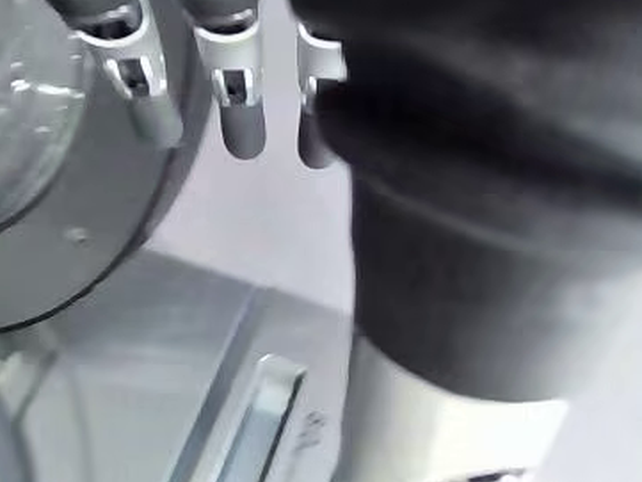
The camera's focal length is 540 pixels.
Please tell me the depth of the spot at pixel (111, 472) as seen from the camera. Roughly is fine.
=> About 0.32m
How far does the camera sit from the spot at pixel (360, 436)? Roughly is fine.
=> About 0.11m
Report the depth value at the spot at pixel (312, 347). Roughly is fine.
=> About 0.35m
